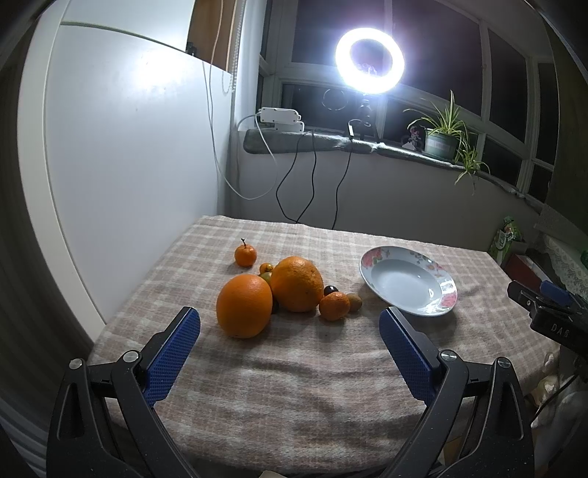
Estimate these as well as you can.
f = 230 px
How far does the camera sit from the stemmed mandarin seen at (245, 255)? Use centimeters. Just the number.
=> 35.7
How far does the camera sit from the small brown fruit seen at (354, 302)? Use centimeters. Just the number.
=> 28.8
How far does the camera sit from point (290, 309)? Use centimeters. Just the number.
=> 27.8
